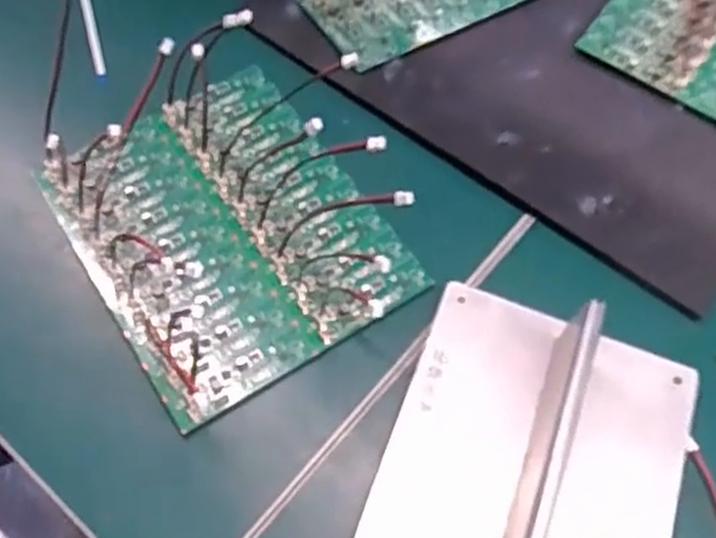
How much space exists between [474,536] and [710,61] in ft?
1.168

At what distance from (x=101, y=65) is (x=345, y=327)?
9.69 inches

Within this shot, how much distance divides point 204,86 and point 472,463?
0.284 m

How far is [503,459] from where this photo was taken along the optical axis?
407 millimetres

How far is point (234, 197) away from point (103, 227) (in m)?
0.081

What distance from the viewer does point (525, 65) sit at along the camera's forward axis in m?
0.531

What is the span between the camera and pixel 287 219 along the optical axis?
46.1 cm

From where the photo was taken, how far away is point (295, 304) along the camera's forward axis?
0.439m

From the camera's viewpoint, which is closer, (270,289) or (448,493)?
(448,493)

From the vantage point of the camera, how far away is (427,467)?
0.406 meters

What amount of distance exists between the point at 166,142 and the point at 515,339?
0.800ft

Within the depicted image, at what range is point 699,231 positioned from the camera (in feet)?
1.579

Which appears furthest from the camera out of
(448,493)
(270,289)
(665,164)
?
(665,164)

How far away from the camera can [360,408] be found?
1.378 feet

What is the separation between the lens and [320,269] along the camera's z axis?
44.6 centimetres

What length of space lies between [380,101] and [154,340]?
0.214 metres

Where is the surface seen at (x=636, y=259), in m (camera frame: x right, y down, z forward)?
(0.161, -0.006, 0.473)

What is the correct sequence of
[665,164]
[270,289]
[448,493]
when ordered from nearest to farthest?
[448,493] → [270,289] → [665,164]

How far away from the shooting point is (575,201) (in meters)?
0.483

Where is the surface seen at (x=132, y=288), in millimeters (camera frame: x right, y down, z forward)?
(-130, 11, 430)

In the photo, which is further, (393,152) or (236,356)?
(393,152)

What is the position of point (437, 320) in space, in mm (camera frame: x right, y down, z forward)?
(43, 28, 442)

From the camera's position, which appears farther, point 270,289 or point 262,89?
point 262,89
